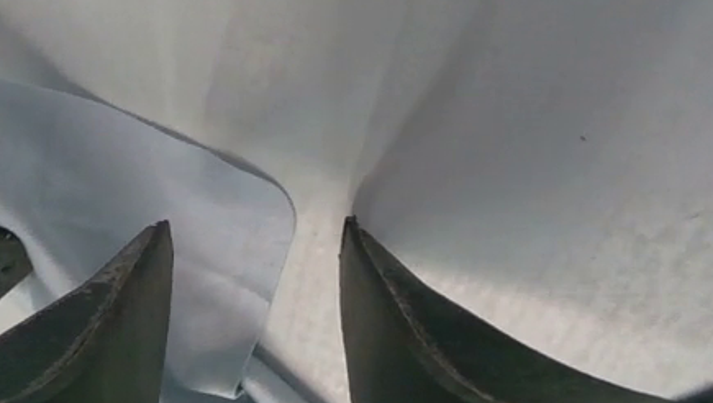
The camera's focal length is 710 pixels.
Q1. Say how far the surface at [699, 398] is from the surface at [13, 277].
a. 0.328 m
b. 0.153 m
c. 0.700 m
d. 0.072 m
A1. b. 0.153 m

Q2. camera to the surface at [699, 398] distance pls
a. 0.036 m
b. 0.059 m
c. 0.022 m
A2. a. 0.036 m

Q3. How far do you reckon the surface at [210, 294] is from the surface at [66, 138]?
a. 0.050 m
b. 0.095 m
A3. a. 0.050 m

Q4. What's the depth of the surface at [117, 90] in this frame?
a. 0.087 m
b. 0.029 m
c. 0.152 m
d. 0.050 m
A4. c. 0.152 m

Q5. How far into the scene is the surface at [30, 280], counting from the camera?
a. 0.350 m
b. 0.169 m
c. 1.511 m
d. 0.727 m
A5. b. 0.169 m

